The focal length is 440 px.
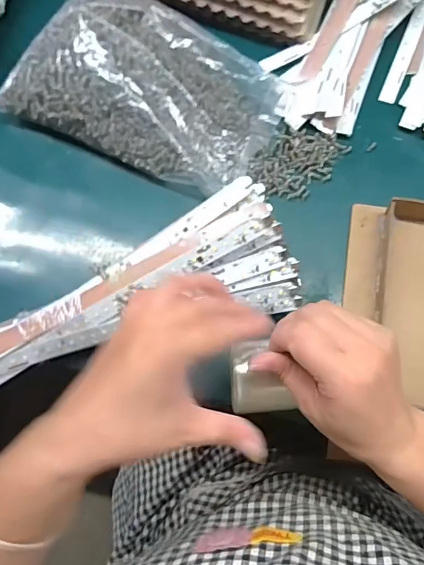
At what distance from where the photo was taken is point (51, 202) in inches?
19.28

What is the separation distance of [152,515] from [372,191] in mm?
416

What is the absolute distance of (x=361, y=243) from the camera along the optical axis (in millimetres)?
432

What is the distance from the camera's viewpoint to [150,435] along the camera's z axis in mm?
263

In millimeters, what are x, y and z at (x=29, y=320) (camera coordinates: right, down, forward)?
(-147, 35, 416)

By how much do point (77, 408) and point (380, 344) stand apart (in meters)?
0.189

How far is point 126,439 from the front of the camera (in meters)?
0.263

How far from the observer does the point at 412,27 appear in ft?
1.587

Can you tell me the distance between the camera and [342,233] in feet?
1.439

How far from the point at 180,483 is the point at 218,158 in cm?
35.0

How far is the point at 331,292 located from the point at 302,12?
0.299 metres

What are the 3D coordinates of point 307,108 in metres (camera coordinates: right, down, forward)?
(0.109, -0.185, 0.469)

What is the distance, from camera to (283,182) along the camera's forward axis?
0.459 meters

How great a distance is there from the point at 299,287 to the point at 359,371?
0.190 metres

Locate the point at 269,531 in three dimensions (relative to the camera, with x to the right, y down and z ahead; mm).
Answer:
(42, 174, 290)

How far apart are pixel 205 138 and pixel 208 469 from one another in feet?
1.156

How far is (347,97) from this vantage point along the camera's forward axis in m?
0.463

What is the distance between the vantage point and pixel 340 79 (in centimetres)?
46.0
